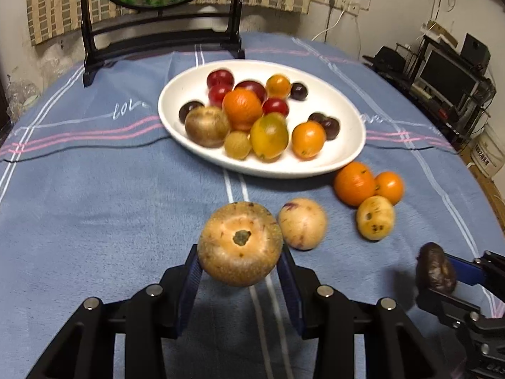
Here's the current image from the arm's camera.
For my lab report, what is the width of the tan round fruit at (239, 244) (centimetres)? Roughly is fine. 4 cm wide.
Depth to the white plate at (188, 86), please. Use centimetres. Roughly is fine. Maybe 27 cm.
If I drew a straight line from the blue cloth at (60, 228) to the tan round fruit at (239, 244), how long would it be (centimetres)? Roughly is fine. Roughly 17 cm in a straight line.
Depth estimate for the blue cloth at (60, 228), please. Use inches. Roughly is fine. 6 in, roughly.
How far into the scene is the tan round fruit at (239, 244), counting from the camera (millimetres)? Estimated at 103 mm.
